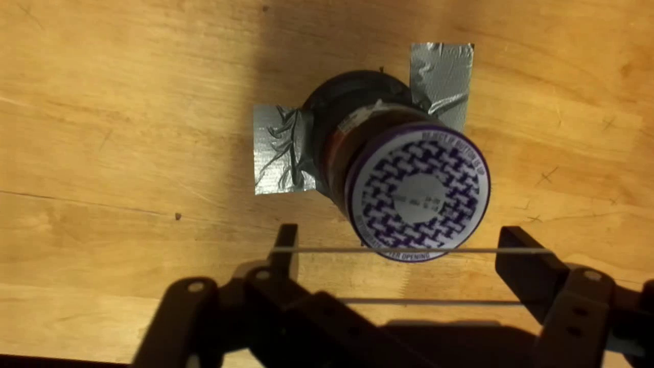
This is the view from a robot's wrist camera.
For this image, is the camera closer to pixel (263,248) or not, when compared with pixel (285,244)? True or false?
false
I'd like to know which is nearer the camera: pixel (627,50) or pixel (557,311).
pixel (557,311)
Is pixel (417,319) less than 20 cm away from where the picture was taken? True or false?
false
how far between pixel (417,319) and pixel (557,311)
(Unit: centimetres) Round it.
28 cm
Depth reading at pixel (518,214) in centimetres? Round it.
33 cm
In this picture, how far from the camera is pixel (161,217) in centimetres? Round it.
29 cm
